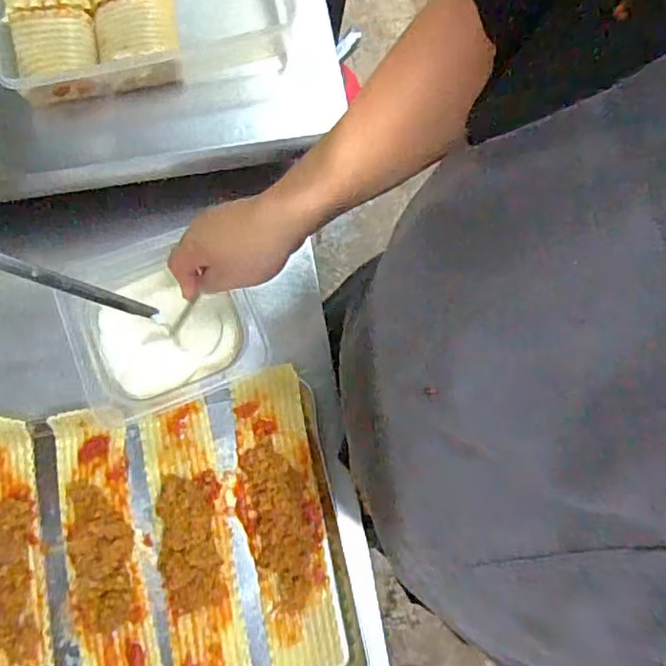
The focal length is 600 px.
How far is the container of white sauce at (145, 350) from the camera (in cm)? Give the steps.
Edge pixels: (80, 381), (251, 318)
Physical size ~ 18.9 cm
Apparent size = sqrt((251 - 80)**2 + (381 - 318)**2) = 182 px
Distance = focal length * physical size / apparent size = 600 * 18.9 / 182 = 62.3 cm
